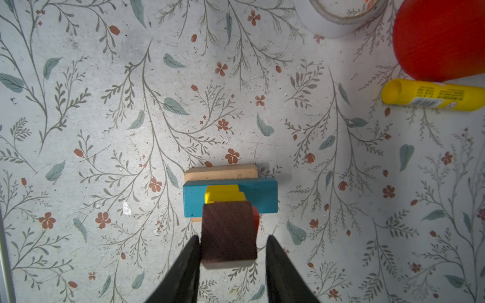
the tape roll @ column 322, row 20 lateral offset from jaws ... right by 9.2 cm
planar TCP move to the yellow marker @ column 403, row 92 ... right by 18.0 cm, up by 5.7 cm
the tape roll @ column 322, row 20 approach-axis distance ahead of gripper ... 14.4 cm
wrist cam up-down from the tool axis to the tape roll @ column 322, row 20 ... up by 11.8 cm
